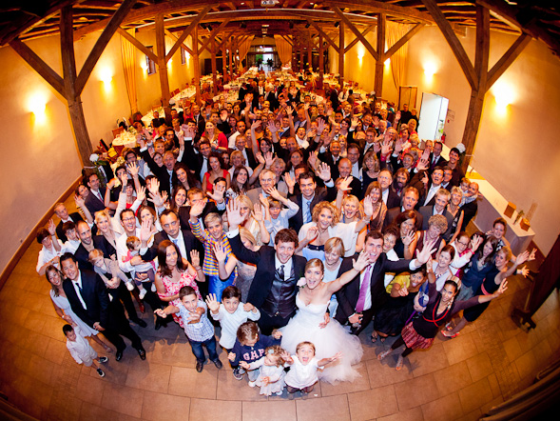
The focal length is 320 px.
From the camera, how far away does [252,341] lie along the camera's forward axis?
2527 mm

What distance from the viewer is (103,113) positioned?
29.4 ft

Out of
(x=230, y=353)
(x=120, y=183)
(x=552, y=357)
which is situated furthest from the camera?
(x=120, y=183)

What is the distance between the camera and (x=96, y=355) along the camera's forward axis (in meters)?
3.19

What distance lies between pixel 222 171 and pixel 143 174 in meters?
1.36

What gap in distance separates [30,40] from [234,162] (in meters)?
4.84

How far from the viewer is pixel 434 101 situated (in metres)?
10.9

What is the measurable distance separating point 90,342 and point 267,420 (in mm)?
2250

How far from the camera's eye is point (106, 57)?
9.41 metres

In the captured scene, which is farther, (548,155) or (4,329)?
(548,155)

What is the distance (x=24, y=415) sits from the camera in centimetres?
197

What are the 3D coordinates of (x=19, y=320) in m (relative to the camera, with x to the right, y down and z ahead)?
(-3.33, 1.40, 3.92)

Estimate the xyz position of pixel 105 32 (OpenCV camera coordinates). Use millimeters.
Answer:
(-2551, -2581, 4518)

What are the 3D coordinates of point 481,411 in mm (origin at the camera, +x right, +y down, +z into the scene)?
(1848, 1848, 2966)

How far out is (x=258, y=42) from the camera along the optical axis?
35.4 m

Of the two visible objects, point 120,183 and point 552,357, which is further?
point 120,183

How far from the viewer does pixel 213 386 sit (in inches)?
123

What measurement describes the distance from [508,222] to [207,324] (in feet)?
14.7

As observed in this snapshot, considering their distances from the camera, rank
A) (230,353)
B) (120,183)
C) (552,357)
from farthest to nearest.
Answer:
(120,183)
(552,357)
(230,353)

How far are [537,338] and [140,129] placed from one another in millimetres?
7544

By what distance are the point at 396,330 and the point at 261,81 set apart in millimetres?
14041

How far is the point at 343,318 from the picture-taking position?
10.5ft

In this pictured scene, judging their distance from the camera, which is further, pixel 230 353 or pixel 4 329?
pixel 4 329
